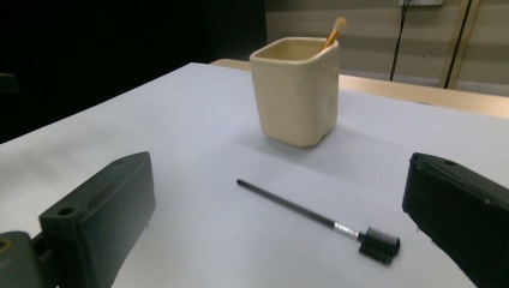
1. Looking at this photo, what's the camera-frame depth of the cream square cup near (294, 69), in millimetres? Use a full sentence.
Measured from the camera, the cream square cup near (294, 69) is 256 millimetres away.
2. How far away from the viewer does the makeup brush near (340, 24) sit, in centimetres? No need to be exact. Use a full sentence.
Along the camera's viewing axis, the makeup brush near (340, 24) is 28 centimetres out.
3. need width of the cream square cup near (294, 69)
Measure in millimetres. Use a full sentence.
For the cream square cup near (294, 69), the width is 97 millimetres.
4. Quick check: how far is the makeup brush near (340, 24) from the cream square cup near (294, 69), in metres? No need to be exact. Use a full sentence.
Measured point to point, the makeup brush near (340, 24) and the cream square cup near (294, 69) are 0.08 metres apart.
